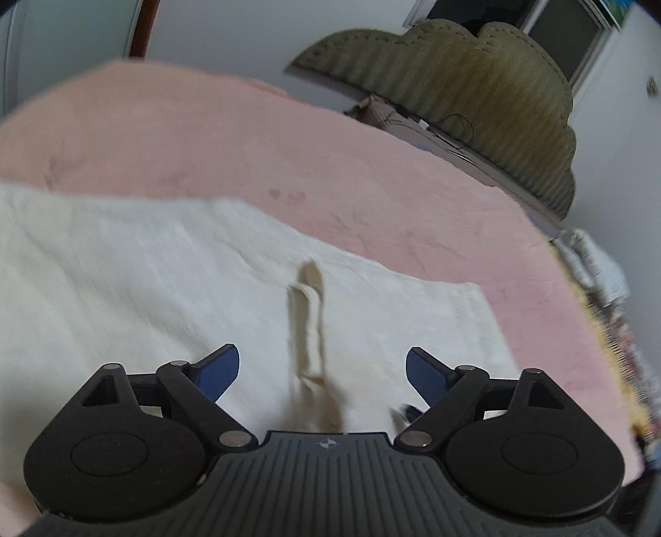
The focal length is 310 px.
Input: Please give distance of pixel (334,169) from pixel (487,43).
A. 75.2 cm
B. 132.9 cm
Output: B
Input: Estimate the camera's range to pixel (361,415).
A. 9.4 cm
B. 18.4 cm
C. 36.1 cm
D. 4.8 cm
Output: B
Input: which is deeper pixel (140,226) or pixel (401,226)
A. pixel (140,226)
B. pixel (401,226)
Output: B
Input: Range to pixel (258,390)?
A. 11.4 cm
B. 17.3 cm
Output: B
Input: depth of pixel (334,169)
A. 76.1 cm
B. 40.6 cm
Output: B
